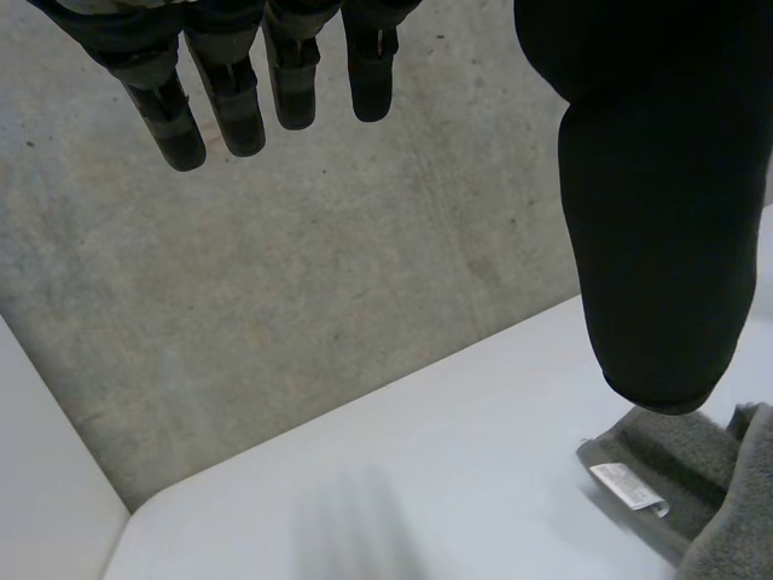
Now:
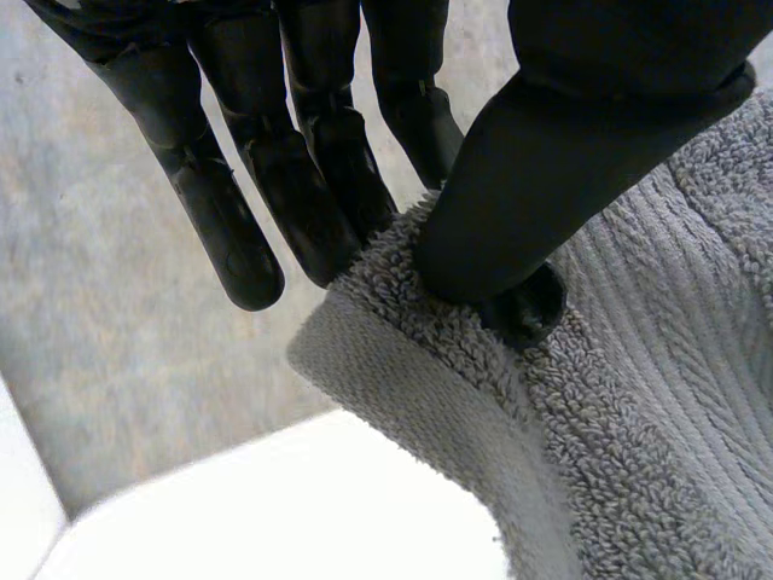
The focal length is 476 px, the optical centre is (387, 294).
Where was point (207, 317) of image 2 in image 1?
[222, 334]
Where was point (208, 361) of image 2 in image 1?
[228, 372]
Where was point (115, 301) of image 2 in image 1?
[141, 328]
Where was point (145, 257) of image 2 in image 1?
[161, 288]
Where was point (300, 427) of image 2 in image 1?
[315, 422]
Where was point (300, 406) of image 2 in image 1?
[313, 402]
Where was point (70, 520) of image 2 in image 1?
[131, 513]
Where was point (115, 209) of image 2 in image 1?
[129, 248]
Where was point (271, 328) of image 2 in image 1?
[279, 336]
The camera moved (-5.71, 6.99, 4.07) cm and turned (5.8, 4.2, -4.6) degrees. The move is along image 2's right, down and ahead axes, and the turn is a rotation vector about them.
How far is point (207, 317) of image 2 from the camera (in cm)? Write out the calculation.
In image 1: (222, 334)
Lens distortion: small
Corrected for the turn = (222, 334) rotated by (-5.8, -4.2, 4.6) degrees = (175, 370)
Shift in y = 370 − 317 = 53 px
Pixels from centre = 370 − 294 = 76 px
Depth = (focal length × move down − pixels from centre × move ahead) ÷ shift = (476 × 6.99 − 76 × 4.07) ÷ 53 = (3327.24 − 309.32) ÷ 53 = 3017.92 ÷ 53 = 56.9 cm
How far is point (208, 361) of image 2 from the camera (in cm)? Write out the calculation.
In image 1: (228, 372)
Lens distortion: small
Corrected for the turn = (228, 372) rotated by (-5.8, -4.2, 4.6) degrees = (176, 410)
Shift in y = 410 − 361 = 49 px
Pixels from centre = 410 − 294 = 116 px
Depth = (focal length × move down − pixels from centre × move ahead) ÷ shift = (476 × 6.99 − 116 × 4.07) ÷ 49 = (3327.24 − 472.12) ÷ 49 = 2855.12 ÷ 49 = 58.3 cm
